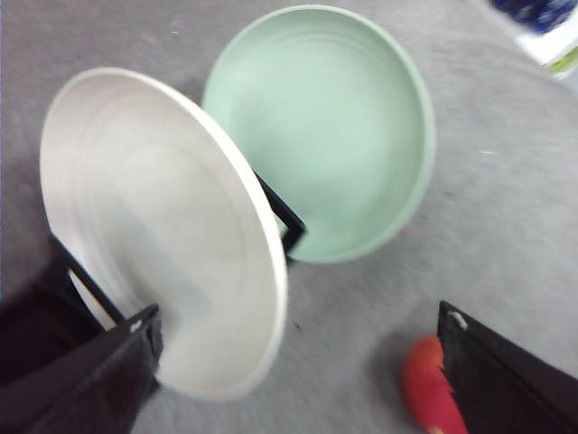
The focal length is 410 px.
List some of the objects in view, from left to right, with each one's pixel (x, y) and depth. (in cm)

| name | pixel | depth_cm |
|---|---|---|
| white plate | [155, 201] | 27.6 |
| green plate | [322, 103] | 35.3 |
| red apple | [426, 392] | 31.8 |

